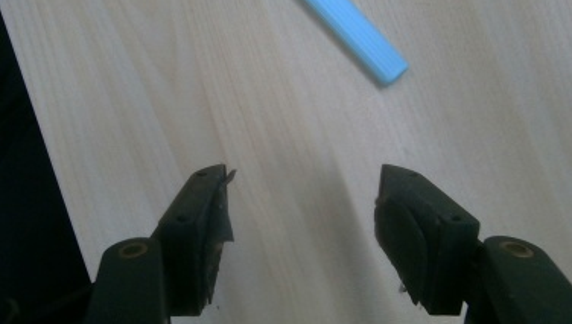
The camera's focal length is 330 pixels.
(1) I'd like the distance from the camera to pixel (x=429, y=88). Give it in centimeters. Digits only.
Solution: 13.9
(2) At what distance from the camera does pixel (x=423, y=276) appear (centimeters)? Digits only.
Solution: 7.4
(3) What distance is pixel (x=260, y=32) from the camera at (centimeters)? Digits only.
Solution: 13.9
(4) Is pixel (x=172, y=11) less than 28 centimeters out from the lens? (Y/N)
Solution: Y.
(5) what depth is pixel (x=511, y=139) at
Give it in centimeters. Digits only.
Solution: 13.8
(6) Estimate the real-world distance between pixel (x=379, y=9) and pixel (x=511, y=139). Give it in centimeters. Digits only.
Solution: 7.6
